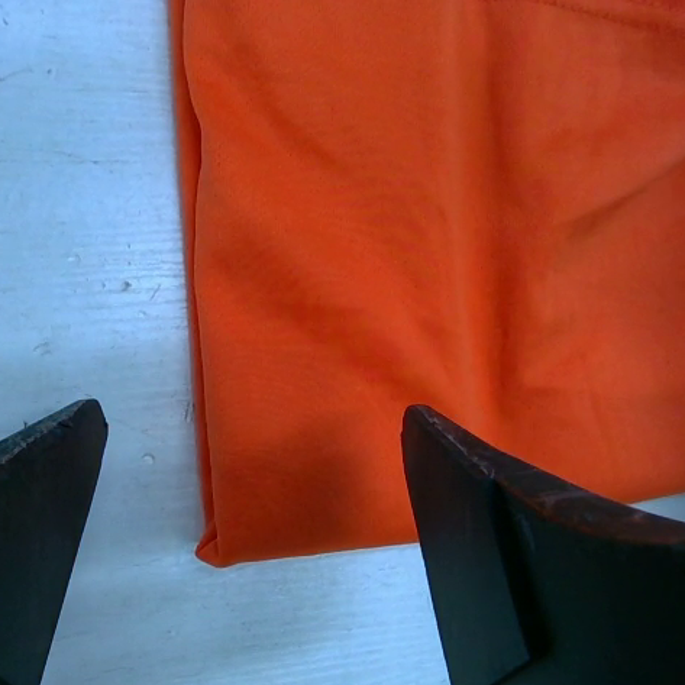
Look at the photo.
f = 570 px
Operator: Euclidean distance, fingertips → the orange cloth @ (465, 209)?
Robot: 10.6 centimetres
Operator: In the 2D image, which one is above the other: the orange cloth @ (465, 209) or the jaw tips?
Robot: the orange cloth @ (465, 209)
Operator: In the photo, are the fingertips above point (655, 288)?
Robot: no
